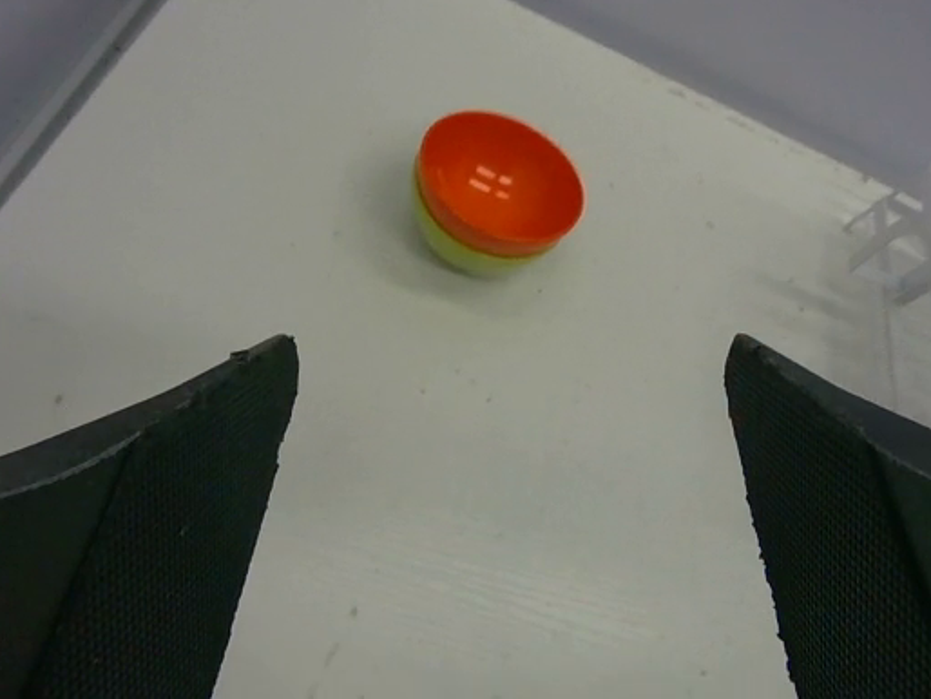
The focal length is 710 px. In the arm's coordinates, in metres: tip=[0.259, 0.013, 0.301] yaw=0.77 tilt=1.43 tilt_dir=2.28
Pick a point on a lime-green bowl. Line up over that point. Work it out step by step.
Lime-green bowl: pixel (477, 263)
Where the gripper would land: (317, 592)
Offset right in the picture ≈ 0.064 m
Offset up in the picture ≈ 0.192 m
Picture right, in the arm's axes = (cos(yaw), sin(yaw)) = (cos(0.77), sin(0.77)) = (0.718, 0.696)
Picture up, in the arm's axes = (-sin(yaw), cos(yaw)) = (-0.696, 0.718)
Move = offset right * picture right + offset up * picture up = 0.064 * (0.718, 0.696) + 0.192 * (-0.696, 0.718) = (-0.088, 0.182) m
Target = tip + move = (0.259, 0.013) + (-0.088, 0.182) = (0.171, 0.195) m
Distance to move = sqrt((-0.088)^2 + 0.182^2) = 0.202 m
Lined up to begin with (within 0.02 m)? 0.202 >= 0.02, so no
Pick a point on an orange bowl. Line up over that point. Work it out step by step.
Orange bowl: pixel (500, 187)
Where the gripper would land: (317, 592)
Offset right in the picture ≈ 0.077 m
Offset up in the picture ≈ 0.259 m
Picture right, in the arm's axes = (cos(yaw), sin(yaw)) = (cos(0.77), sin(0.77)) = (0.718, 0.696)
Picture up, in the arm's axes = (-sin(yaw), cos(yaw)) = (-0.696, 0.718)
Move = offset right * picture right + offset up * picture up = 0.077 * (0.718, 0.696) + 0.259 * (-0.696, 0.718) = (-0.125, 0.240) m
Target = tip + move = (0.259, 0.013) + (-0.125, 0.240) = (0.134, 0.253) m
Distance to move = sqrt((-0.125)^2 + 0.240^2) = 0.271 m
Lined up to begin with (within 0.02 m)? 0.271 >= 0.02, so no
